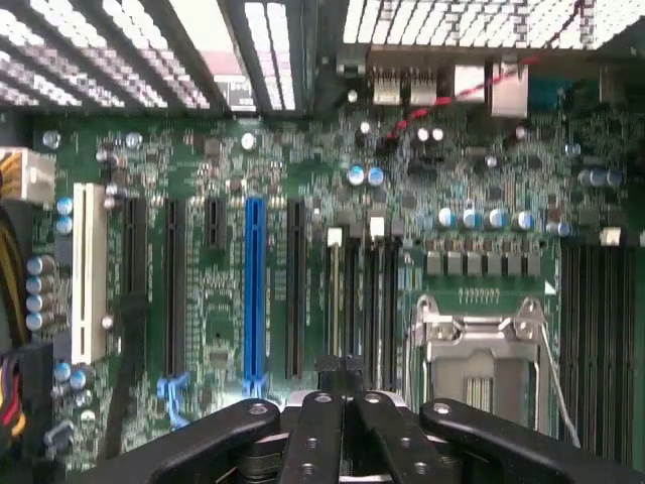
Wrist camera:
<question>Let me know whether the spot at 114,442 is farther from the camera than 300 millimetres.</question>
<answer>No.</answer>
<question>Find the depth of the spot at 575,203.</question>
<answer>208 millimetres.</answer>
<question>Estimate depth: the spot at 543,431.</question>
<answer>205 millimetres.</answer>
<question>Could you estimate how far the spot at 501,136 is from the camera?</question>
<answer>207 millimetres.</answer>
<question>depth of the spot at 576,430</question>
<answer>206 millimetres.</answer>
<question>What distance separates the spot at 370,97 from the camera?</question>
<answer>194 millimetres.</answer>
